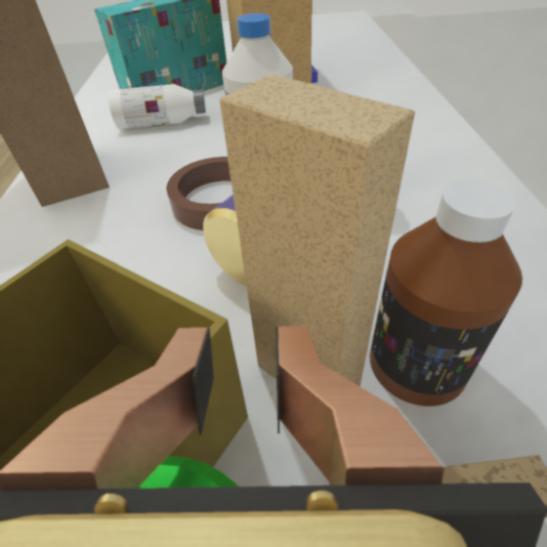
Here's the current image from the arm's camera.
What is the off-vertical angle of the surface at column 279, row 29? 0°
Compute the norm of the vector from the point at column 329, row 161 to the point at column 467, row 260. 9 cm
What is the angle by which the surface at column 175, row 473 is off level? 0°
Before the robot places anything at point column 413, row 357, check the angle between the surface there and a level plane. 90°
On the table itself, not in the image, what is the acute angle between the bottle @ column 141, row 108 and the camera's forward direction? 86°
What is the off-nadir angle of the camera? 45°
